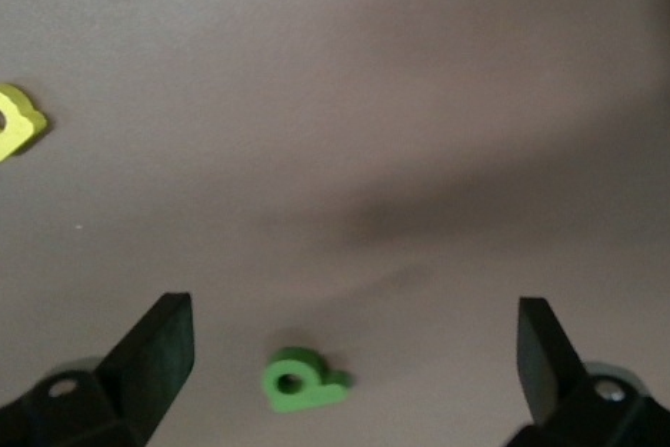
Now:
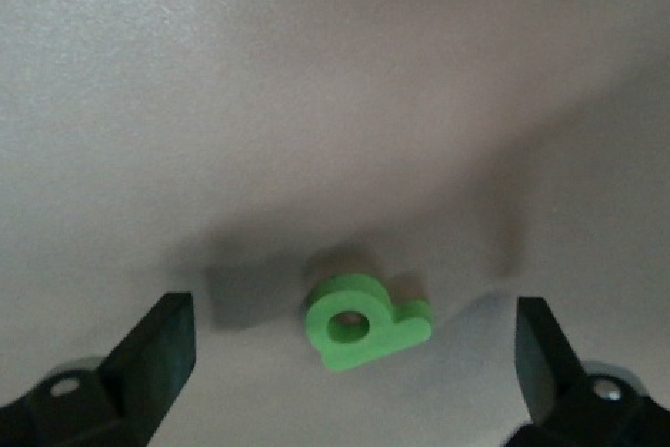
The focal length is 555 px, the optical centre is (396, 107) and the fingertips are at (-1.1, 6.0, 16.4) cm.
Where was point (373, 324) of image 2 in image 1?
[308, 385]
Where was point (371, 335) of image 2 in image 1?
[305, 391]
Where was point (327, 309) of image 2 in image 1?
[278, 370]
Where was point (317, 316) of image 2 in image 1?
[270, 374]
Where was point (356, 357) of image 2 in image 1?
[293, 405]
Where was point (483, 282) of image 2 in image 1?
[382, 365]
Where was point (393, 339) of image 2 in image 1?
[320, 396]
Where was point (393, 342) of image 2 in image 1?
[320, 398]
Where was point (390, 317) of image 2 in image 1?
[320, 381]
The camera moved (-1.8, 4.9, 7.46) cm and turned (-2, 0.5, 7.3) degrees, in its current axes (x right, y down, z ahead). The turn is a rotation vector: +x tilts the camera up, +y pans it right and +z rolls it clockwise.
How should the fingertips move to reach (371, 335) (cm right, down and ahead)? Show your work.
Same point in image 1: (305, 391)
Lens distortion: too large to triangulate
Depth by eye: about 15.1 cm
Right of the camera = (x - centre x) * depth / focal length = (371 - 396) * 15.1 / 555 = -0.7 cm
Down from the camera = (y - centre y) * depth / focal length = (335 - 107) * 15.1 / 555 = 6.2 cm
From the fingertips = (right, down, depth) - fingertips = (-0.7, 6.2, 15.1) - (-1.1, 6.0, 16.4) = (0.4, 0.2, -1.3) cm
Between the fingers? yes
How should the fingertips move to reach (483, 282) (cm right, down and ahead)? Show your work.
Same point in image 1: (382, 365)
Lens distortion: small
Without the rotation = (382, 365) rotated by (2, -0.5, -7.3) degrees = (409, 342)
Disparity in x = 409 - 483 = -74 px
Pixels from centre = 409 - 396 = 13 px
Depth = (focal length * move right - pixels from centre * move ahead) / disparity = (555 * (-1.8) - 13 * 7.46) / (-74) = (-999 - 96.98) / (-74) = -1095.98 / (-74) = 14.8 cm
Right of the camera = (x - centre x) * depth / focal length = (483 - 396) * 14.8 / 555 = 2.3 cm
Down from the camera = (y - centre y) * depth / focal length = (282 - 107) * 14.8 / 555 = 4.7 cm
From the fingertips = (right, down, depth) - fingertips = (2.3, 4.7, 14.8) - (-1.1, 6.0, 16.4) = (3.4, -1.3, -1.6) cm
Between the fingers? maybe
